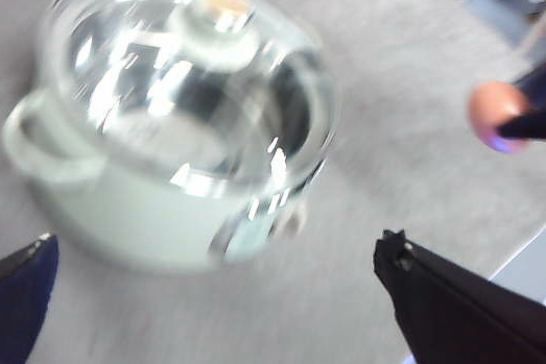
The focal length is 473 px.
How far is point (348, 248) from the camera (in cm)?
48.1
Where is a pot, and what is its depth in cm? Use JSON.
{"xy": [161, 185], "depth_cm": 29.8}
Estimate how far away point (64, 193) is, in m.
0.353
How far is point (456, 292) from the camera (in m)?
0.097
